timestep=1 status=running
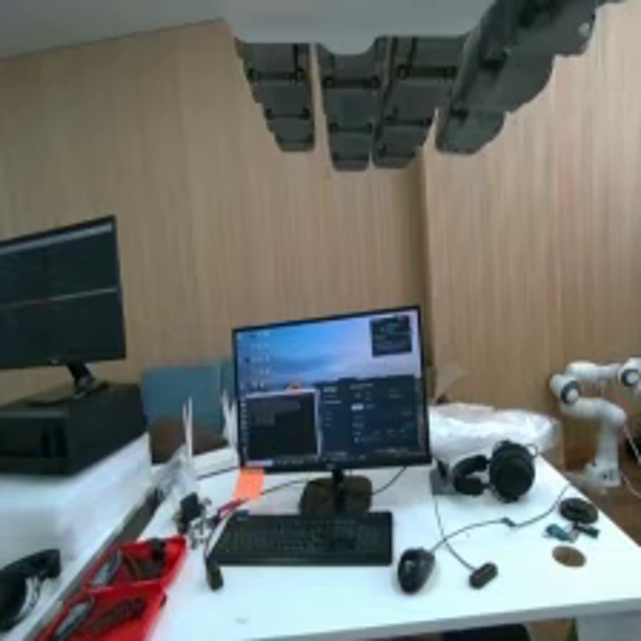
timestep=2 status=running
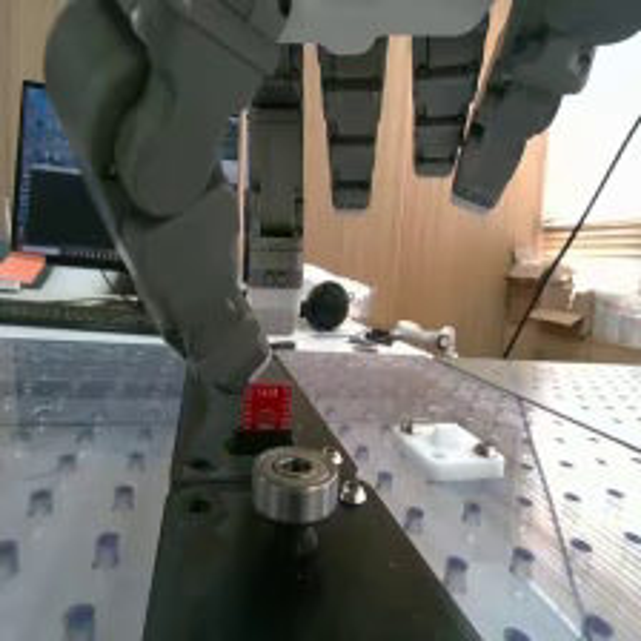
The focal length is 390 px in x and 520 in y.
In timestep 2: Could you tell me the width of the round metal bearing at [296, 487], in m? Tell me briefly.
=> Roughly 0.02m.
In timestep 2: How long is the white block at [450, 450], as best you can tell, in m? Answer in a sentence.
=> It's 0.04m long.
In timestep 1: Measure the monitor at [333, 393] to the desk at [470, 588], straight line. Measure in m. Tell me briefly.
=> Somewhere around 0.48m.
